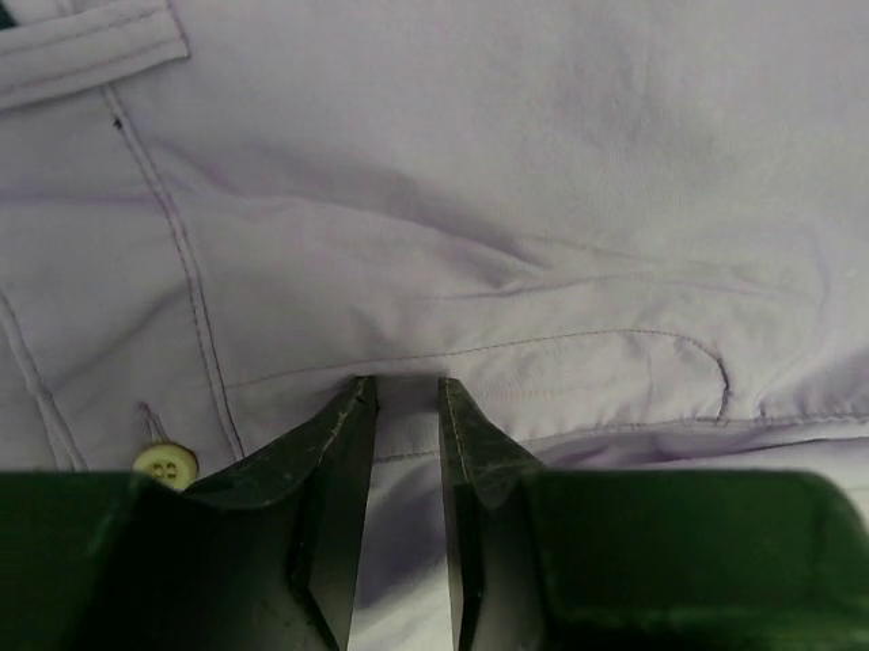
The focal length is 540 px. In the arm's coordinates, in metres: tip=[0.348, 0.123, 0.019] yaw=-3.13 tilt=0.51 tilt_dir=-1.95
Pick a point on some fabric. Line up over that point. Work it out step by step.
Fabric: pixel (587, 209)
Where the gripper would land: (404, 390)
Gap right in the picture ≈ 0.049 m
Gap up in the picture ≈ 0.048 m
Picture right, in the arm's axes = (cos(yaw), sin(yaw)) = (cos(-3.13), sin(-3.13)) = (-1.000, -0.012)
Picture up, in the arm's axes = (-sin(yaw), cos(yaw)) = (0.012, -1.000)
Move = gap right × picture right + gap up × picture up = 0.049 × (-1.000, -0.012) + 0.048 × (0.012, -1.000) = (-0.048, -0.049) m
New position = tip + move = (0.348, 0.123) + (-0.048, -0.049) = (0.300, 0.074) m
Length of the move = √((-0.048)² + (-0.049)²) = 0.069 m
Lined up already (within 0.02 m)? 0.069 ≥ 0.02, so no
